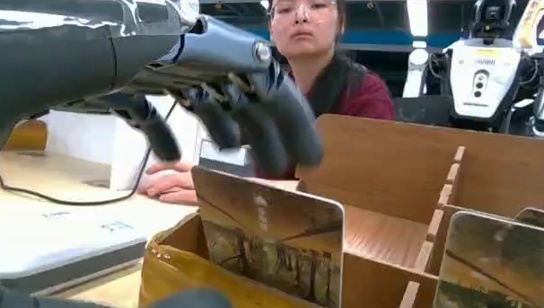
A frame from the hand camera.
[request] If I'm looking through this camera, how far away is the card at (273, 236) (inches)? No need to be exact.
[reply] 5 inches.
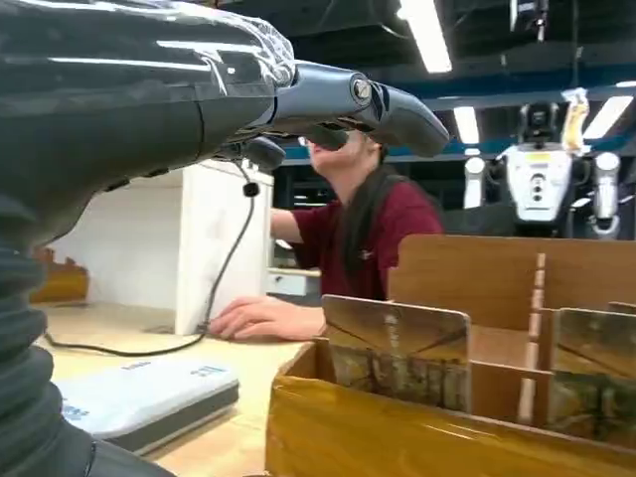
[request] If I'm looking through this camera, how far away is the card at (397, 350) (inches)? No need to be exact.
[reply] 6 inches.
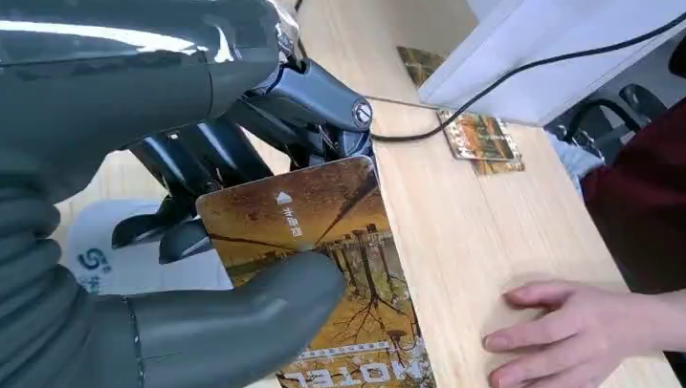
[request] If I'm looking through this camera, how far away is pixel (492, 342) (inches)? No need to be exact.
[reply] 11 inches.
